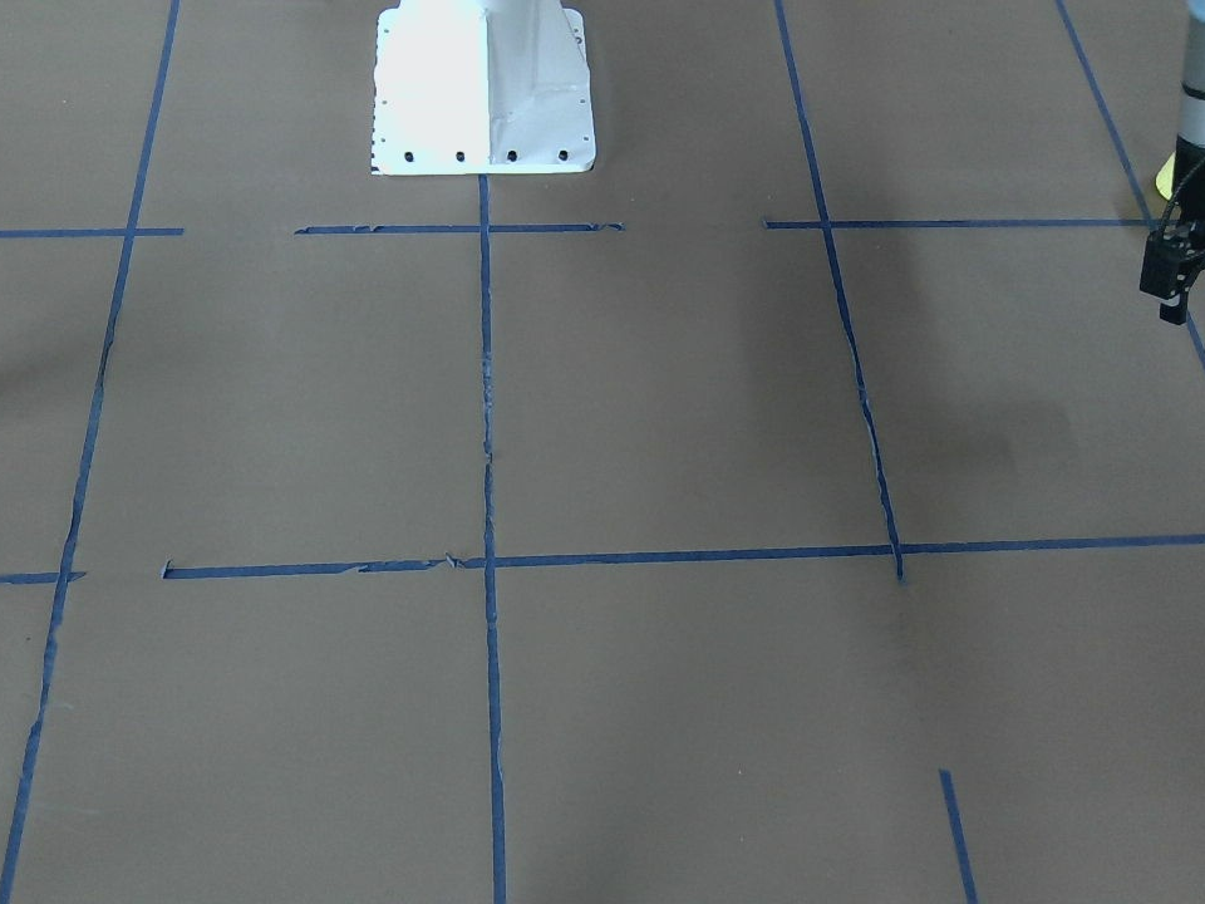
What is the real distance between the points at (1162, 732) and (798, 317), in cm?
52.7
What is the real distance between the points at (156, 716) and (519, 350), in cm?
49.6
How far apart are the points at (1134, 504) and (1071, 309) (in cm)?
23.9
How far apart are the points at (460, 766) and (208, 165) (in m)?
0.742
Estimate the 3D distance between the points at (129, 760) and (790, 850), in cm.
57.6
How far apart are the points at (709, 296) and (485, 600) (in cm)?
42.7
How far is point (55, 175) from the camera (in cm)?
100.2
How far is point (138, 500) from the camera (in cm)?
84.4
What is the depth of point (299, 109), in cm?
106.1
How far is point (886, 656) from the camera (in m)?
0.815
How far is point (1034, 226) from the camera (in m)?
1.034
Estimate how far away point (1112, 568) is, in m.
0.859
